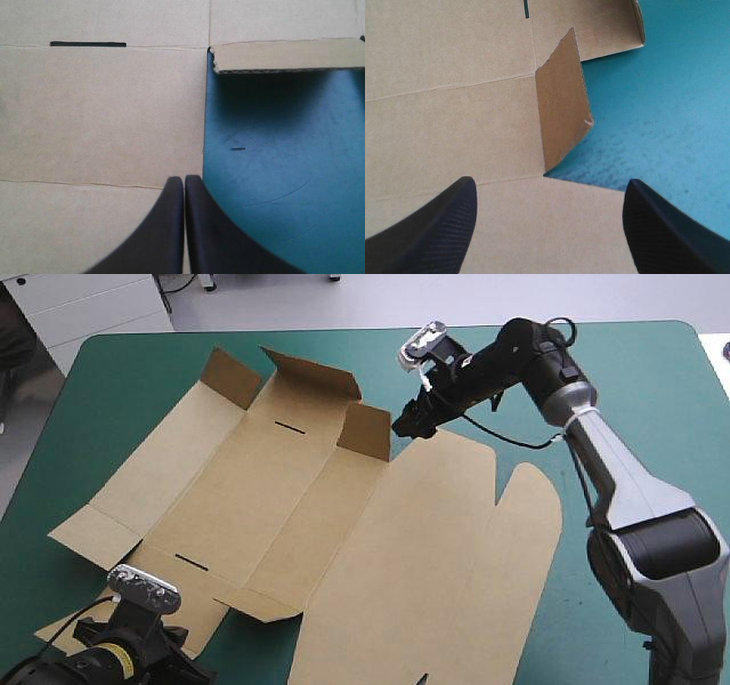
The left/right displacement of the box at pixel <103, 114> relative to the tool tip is 5.4 centimeters to the left.
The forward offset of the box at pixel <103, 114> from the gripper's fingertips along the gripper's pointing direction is 8.6 centimeters.
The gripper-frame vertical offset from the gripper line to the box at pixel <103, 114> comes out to 0.8 centimeters up.
